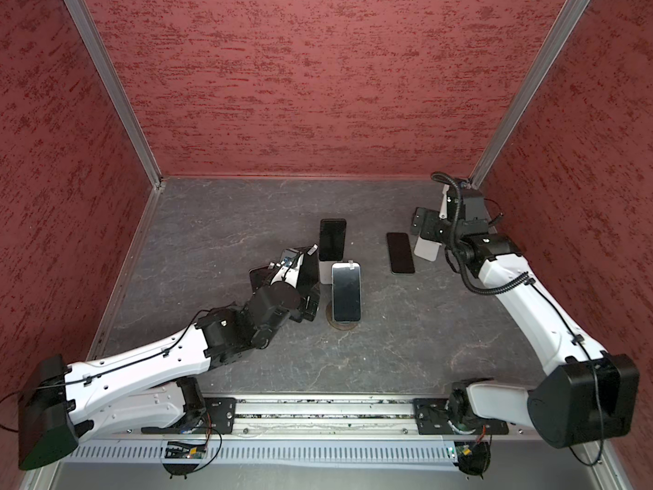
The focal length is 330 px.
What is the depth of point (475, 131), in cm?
111.2
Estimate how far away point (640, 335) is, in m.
0.668
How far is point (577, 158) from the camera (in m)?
0.817
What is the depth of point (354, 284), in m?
0.852
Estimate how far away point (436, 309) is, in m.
0.924
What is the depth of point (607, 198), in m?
0.737
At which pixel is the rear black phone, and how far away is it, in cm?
(332, 237), 109.4 cm
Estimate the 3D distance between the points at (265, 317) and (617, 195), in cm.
78.1
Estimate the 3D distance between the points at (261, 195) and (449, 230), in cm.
68.7
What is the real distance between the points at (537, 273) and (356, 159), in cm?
64.7
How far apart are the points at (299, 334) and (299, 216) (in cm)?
39.8
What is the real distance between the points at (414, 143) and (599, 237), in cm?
56.2
